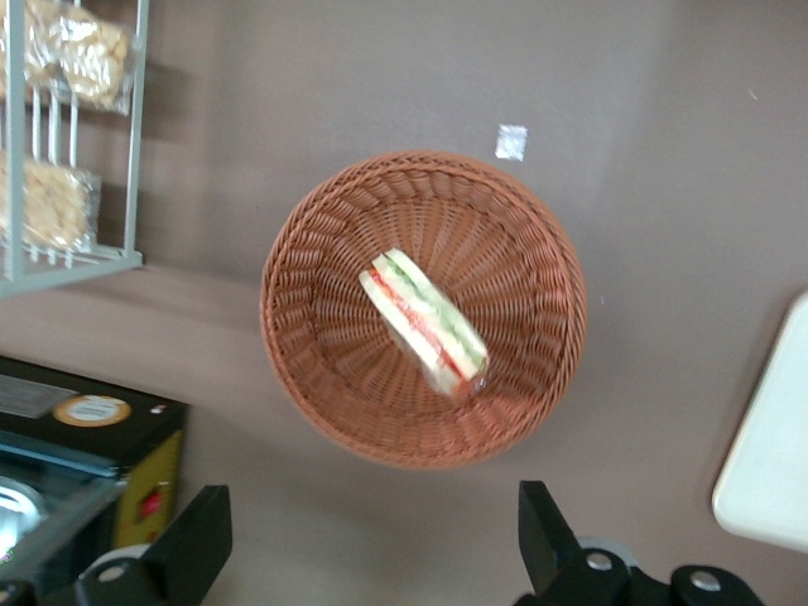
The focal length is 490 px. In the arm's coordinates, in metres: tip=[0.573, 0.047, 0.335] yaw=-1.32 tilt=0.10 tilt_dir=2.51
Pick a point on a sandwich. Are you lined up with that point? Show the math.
Sandwich: at (427, 323)
Where the gripper would land: (414, 302)
Error right in the picture ≈ 0.011 m
Error up in the picture ≈ -0.015 m
Picture right, in the arm's axes = (cos(yaw), sin(yaw)) = (cos(-1.32), sin(-1.32)) = (0.248, -0.969)
Picture up, in the arm's axes = (-sin(yaw), cos(yaw)) = (0.969, 0.248)
Move = error right × picture right + error up × picture up = 0.011 × (0.248, -0.969) + (-0.015) × (0.969, 0.248) = (-0.012, -0.014) m
Goal = tip + move = (0.573, 0.047) + (-0.012, -0.014) = (0.561, 0.033) m
Distance to move = √((-0.012)² + (-0.014)²) = 0.018 m
Lined up (within 0.02 m)? 0.018 < 0.02, so yes
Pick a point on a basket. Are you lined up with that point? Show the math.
Basket: at (309, 378)
Where the gripper would land: (414, 302)
Error right in the picture ≈ -0.107 m
Error up in the picture ≈ -0.086 m
Picture right, in the arm's axes = (cos(yaw), sin(yaw)) = (cos(-1.32), sin(-1.32)) = (0.248, -0.969)
Picture up, in the arm's axes = (-sin(yaw), cos(yaw)) = (0.969, 0.248)
Move = error right × picture right + error up × picture up = -0.107 × (0.248, -0.969) + (-0.086) × (0.969, 0.248) = (-0.110, 0.082) m
Goal = tip + move = (0.573, 0.047) + (-0.110, 0.082) = (0.463, 0.129) m
Distance to move = √((-0.110)² + 0.082²) = 0.137 m
Lined up (within 0.02 m)? 0.137 ≥ 0.02, so no
